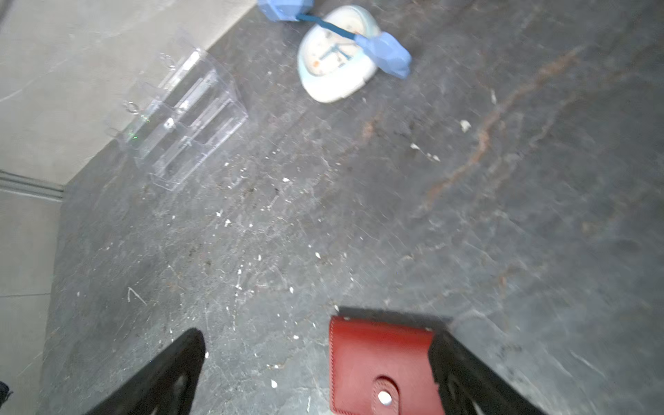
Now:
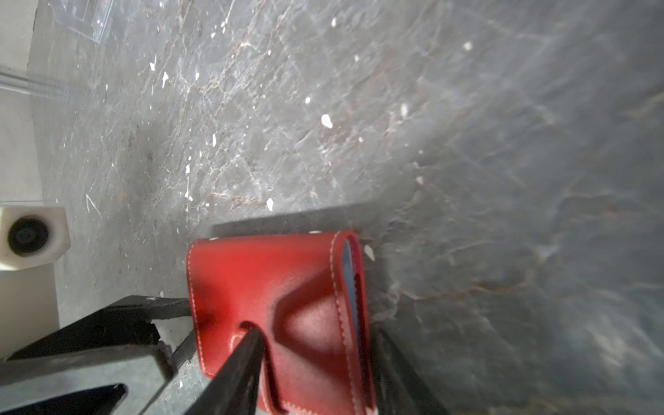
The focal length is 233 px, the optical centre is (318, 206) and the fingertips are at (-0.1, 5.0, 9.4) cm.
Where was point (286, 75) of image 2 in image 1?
[300, 234]
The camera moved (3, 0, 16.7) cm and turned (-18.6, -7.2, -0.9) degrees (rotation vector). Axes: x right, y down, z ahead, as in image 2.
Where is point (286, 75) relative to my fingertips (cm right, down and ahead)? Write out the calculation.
In image 1: (300, 234)
Lens distortion: small, but non-square pixels can throw off triangulation
Depth by eye ≈ 11.6 cm
Right of the camera ≈ -1.6 cm
Down from the camera ≈ -6.1 cm
From the fingertips = (right, down, depth) - fingertips = (-1.6, -6.1, 11.6) - (-0.1, 5.0, 9.4) = (-1.5, -11.1, 2.2) cm
Between the fingers? no
